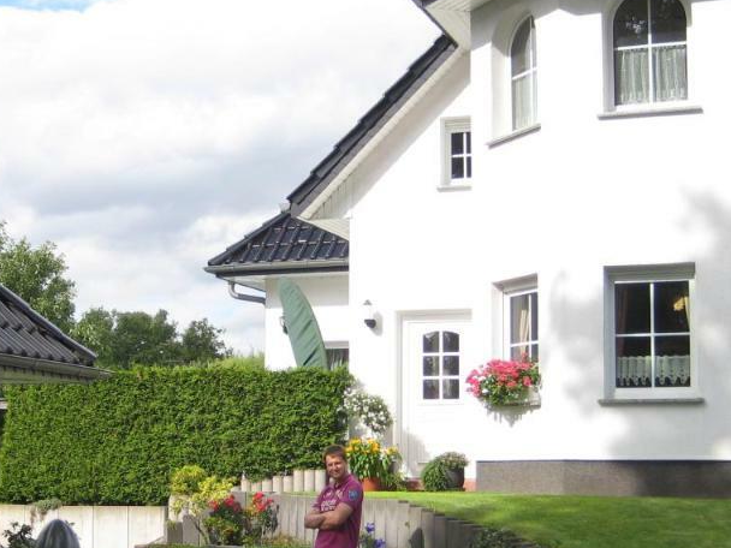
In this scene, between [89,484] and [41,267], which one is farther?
[41,267]

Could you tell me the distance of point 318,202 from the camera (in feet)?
76.0

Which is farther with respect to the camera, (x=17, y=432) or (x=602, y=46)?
(x=17, y=432)

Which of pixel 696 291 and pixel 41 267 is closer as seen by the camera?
pixel 696 291

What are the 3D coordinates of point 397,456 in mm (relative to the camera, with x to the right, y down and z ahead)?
(489, 2794, 20521)

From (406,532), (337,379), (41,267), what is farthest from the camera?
(41,267)

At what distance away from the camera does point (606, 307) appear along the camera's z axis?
676 inches

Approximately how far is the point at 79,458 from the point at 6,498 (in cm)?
195

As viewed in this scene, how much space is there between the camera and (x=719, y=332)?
660 inches

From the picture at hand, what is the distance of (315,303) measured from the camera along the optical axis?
2768 centimetres

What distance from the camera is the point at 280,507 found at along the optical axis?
1802 centimetres

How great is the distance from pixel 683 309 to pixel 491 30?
4731mm

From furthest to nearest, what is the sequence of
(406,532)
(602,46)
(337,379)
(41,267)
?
(41,267) → (337,379) → (602,46) → (406,532)

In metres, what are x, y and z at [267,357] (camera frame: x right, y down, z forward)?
(-2.04, 1.74, 27.78)

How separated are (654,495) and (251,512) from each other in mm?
5182

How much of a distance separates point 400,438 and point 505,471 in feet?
12.3

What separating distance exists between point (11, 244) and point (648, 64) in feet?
133

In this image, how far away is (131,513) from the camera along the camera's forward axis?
22.1 metres

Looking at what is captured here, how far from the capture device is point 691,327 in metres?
16.9

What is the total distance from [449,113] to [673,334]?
6533 mm

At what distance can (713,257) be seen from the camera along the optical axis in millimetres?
16876

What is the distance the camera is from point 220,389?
21699 millimetres

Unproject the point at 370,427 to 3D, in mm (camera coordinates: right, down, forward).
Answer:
(87, 2437, 21259)
